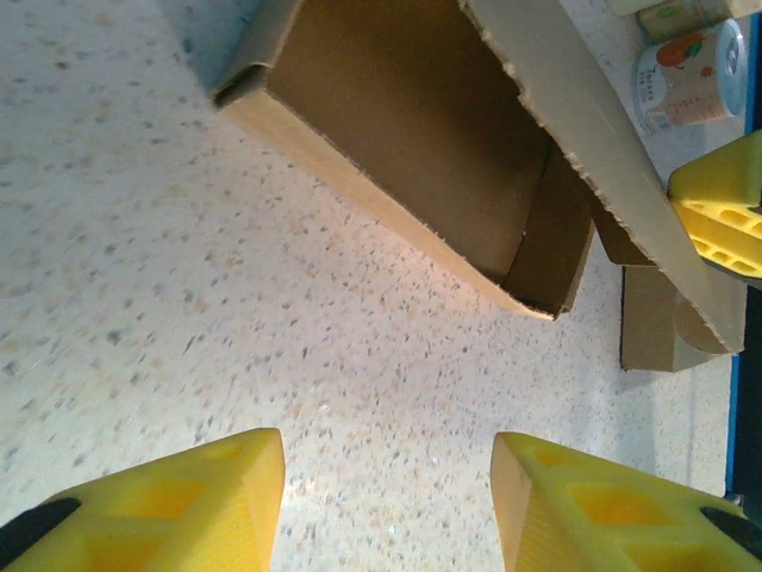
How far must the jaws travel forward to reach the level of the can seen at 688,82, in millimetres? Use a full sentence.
The can seen at 688,82 lies ahead of the gripper tips, along the gripper axis, by 337 mm.
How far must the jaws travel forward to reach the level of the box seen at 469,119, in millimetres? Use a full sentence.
The box seen at 469,119 lies ahead of the gripper tips, along the gripper axis, by 205 mm.
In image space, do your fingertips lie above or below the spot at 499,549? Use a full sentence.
In the image, the fingertips are above the spot at 499,549.
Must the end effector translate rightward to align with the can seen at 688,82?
yes
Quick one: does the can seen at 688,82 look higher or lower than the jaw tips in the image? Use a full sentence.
The can seen at 688,82 is higher in the image.
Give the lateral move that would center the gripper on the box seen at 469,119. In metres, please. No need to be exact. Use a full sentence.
The left-right offset of the box seen at 469,119 with respect to the end effector is 0.04 m to the right.
